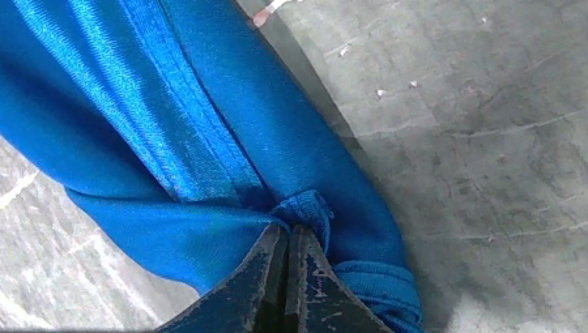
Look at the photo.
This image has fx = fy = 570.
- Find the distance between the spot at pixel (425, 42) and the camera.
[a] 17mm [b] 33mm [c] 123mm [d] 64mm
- [c]
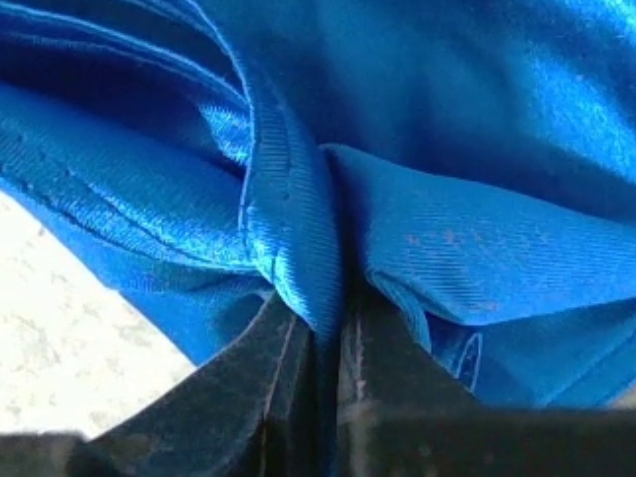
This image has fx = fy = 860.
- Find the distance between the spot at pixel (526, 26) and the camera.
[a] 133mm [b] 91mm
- [a]
